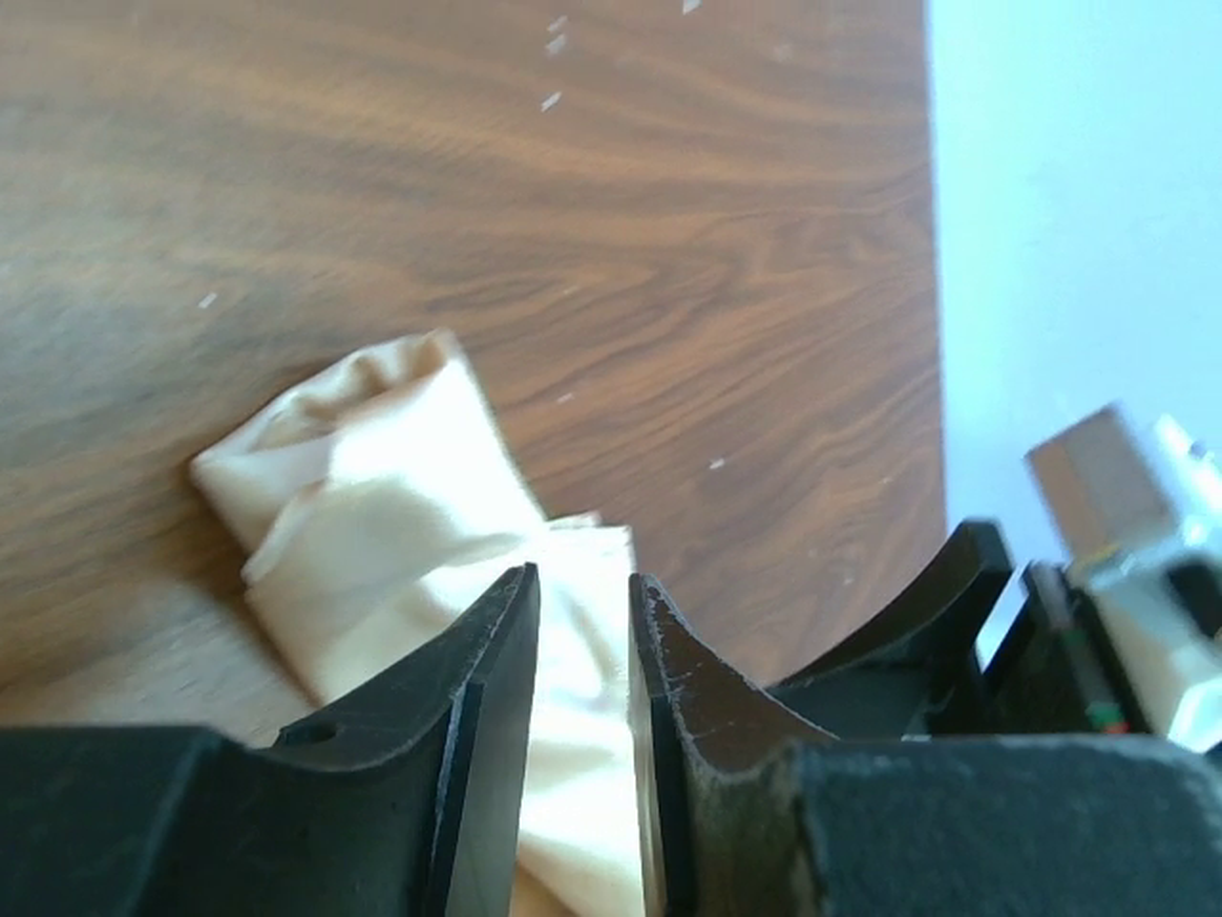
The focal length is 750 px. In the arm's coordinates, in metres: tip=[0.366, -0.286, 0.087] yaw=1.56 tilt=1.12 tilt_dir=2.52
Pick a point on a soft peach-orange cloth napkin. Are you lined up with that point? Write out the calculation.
Soft peach-orange cloth napkin: pixel (375, 501)
Spot straight below the gripper: (434, 564)
Error right in the image: about -0.016 m
Error up in the image: about 0.016 m
Image right, in the arm's axes = (cos(yaw), sin(yaw)) = (cos(1.56), sin(1.56)) = (0.011, 1.000)
Image up, in the arm's axes = (-sin(yaw), cos(yaw)) = (-1.000, 0.011)
Move = error right * image right + error up * image up = -0.016 * (0.011, 1.000) + 0.016 * (-1.000, 0.011) = (-0.016, -0.016) m
New position = tip + move = (0.366, -0.286) + (-0.016, -0.016) = (0.350, -0.302) m
Distance to move = sqrt((-0.016)^2 + (-0.016)^2) = 0.023 m
Lined up (within 0.02 m)? 0.023 >= 0.02, so no
